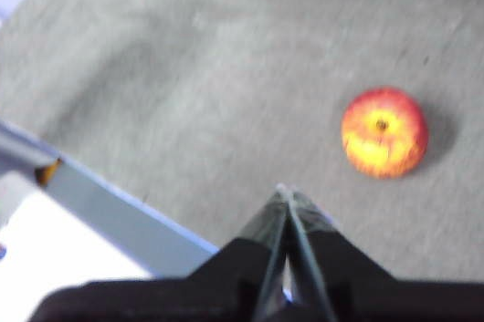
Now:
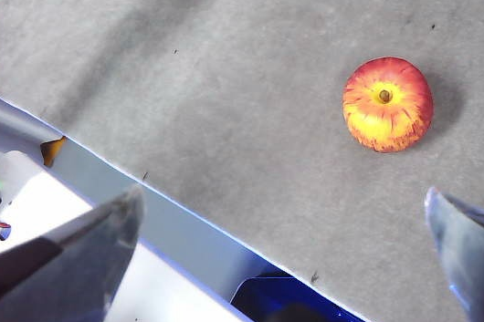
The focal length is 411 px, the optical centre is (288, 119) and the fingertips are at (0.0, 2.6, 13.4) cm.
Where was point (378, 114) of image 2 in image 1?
[375, 142]
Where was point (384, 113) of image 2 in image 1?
[381, 141]
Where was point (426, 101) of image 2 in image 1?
[421, 130]
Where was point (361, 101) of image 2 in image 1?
[358, 129]
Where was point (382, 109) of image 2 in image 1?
[379, 137]
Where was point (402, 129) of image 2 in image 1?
[398, 156]
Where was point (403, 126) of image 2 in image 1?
[399, 153]
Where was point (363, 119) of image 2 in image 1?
[360, 147]
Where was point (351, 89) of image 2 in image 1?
[349, 118]
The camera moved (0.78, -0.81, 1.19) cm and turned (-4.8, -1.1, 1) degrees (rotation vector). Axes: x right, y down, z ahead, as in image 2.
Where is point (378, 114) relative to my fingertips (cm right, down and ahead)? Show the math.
In image 1: (375, 142)
Lens distortion: small
With the camera's turn undone = (375, 142) rotated by (4.8, 1.1, -1) degrees = (383, 106)
Shift in y = 106 - 114 = -8 px, too small to triangulate
Estimated depth ≈ 30.1 cm
Right of the camera = (x - centre x) · depth / focal length = (378 - 288) · 30.1 / 411 = 6.6 cm
Down from the camera = (y - centre y) · depth / focal length = (114 - 119) · 30.1 / 411 = -0.4 cm
From the fingertips = (right, down, depth) - fingertips = (6.6, -0.4, 30.1) - (0.0, 2.6, 13.4) = (6.6, -3.0, 16.7) cm
Would the fingertips close on that exact spot? no
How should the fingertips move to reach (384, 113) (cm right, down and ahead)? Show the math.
In image 1: (381, 141)
Lens distortion: small
With the camera's turn undone = (381, 141) rotated by (4.8, 1.1, -1) degrees = (389, 105)
Shift in y = 105 - 113 = -8 px, too small to triangulate
Estimated depth ≈ 30.0 cm
Right of the camera = (x - centre x) · depth / focal length = (384 - 288) · 30.0 / 411 = 7.0 cm
Down from the camera = (y - centre y) · depth / focal length = (113 - 119) · 30.0 / 411 = -0.4 cm
From the fingertips = (right, down, depth) - fingertips = (7.0, -0.4, 30.0) - (0.0, 2.6, 13.4) = (7.0, -3.0, 16.6) cm
Would the fingertips close on that exact spot? no
